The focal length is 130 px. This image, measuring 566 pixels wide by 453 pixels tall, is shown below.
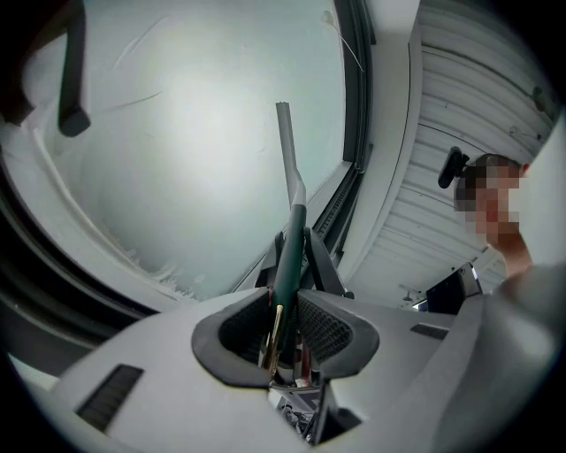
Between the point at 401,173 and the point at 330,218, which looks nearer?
the point at 330,218

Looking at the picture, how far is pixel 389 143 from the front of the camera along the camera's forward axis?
2.915 ft

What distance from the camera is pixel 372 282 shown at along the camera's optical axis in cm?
250.9

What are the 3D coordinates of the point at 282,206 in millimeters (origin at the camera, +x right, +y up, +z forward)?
(-2, 40, 300)

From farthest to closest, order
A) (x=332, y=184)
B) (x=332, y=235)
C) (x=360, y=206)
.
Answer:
1. (x=360, y=206)
2. (x=332, y=184)
3. (x=332, y=235)

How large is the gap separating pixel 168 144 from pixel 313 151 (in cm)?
34.7

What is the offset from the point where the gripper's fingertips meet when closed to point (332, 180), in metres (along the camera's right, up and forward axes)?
(0.176, 0.215, 0.355)

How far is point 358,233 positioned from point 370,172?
3.005ft

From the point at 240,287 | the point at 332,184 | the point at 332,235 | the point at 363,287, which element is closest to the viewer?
the point at 240,287

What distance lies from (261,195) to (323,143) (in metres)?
0.304

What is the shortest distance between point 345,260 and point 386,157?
1910 mm

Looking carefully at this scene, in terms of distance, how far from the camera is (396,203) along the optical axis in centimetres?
137.0

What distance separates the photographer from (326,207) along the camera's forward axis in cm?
37.7

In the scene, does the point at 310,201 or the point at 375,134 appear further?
the point at 375,134

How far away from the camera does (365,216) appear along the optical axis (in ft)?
5.038

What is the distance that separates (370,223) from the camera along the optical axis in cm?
156.1

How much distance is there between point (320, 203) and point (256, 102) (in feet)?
0.983

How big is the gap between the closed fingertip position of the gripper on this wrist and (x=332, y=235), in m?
0.275

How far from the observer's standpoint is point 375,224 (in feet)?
5.166

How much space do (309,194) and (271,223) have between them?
7.47 inches

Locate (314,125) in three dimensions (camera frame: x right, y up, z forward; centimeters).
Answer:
(8.3, 26.6, 30.4)

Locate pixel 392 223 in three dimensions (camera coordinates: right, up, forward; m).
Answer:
(1.514, 0.013, 1.556)

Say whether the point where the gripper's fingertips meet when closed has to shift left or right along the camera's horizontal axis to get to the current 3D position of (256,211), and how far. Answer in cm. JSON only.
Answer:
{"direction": "left", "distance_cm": 5.7}

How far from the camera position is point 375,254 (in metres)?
2.047

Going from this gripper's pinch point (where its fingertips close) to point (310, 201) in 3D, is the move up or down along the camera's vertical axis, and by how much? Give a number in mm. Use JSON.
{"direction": "up", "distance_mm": 123}

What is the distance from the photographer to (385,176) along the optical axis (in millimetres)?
1103
